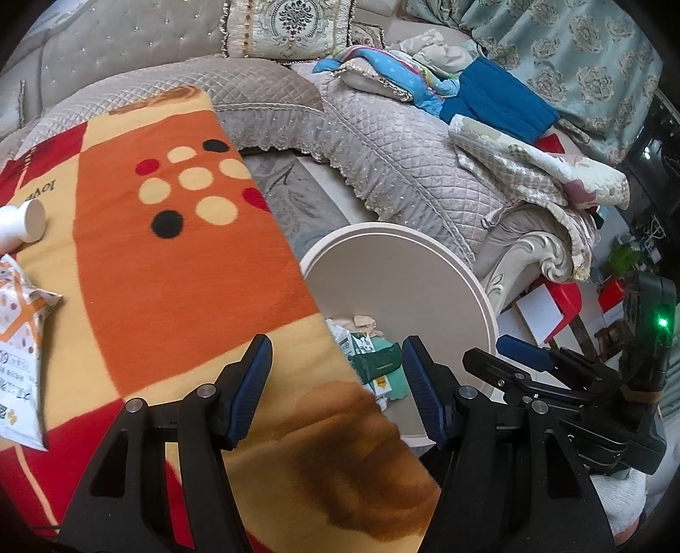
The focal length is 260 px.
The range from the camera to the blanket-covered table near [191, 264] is 157 mm.
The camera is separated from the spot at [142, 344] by 120 mm.
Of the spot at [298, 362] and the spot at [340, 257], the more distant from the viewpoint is the spot at [340, 257].
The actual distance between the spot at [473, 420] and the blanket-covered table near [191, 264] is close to 176 mm.
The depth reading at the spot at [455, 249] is 612 mm.
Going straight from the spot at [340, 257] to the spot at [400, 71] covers 835 mm.
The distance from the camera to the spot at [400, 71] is 702 mm.
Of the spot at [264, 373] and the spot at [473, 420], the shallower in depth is the spot at [473, 420].
